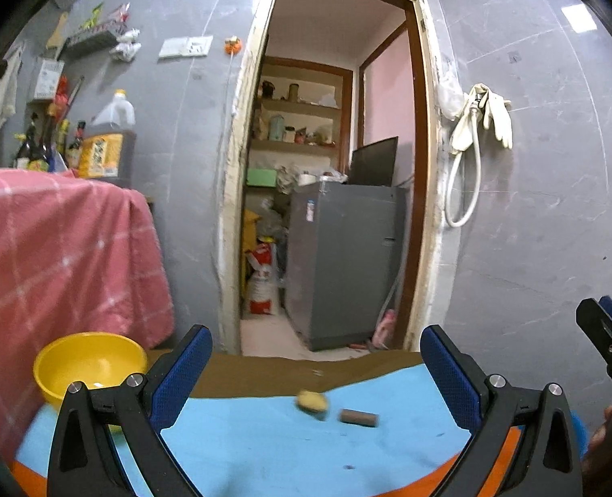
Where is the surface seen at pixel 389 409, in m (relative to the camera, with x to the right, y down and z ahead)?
(0.089, 0.174, 0.215)

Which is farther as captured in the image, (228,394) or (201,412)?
(228,394)

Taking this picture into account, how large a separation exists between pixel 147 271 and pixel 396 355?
1.756 feet

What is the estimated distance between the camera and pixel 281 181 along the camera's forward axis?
71.01 inches

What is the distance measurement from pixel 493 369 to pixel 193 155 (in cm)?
116.1

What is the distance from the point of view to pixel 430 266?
2.766 ft

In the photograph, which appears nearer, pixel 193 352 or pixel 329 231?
pixel 193 352

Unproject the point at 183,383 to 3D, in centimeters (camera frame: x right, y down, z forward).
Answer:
(-4.7, 5.0, 7.5)

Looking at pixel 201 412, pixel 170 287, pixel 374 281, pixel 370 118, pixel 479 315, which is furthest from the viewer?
pixel 370 118

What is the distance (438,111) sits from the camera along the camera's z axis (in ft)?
2.47

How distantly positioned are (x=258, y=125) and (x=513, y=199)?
71.26 inches

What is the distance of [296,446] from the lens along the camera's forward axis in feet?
0.58

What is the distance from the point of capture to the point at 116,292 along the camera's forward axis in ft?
1.14

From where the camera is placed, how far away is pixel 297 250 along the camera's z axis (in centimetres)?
136.5

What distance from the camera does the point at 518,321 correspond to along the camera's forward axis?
20.96 inches

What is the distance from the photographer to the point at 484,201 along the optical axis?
705 mm

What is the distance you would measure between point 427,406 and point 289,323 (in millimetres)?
1371
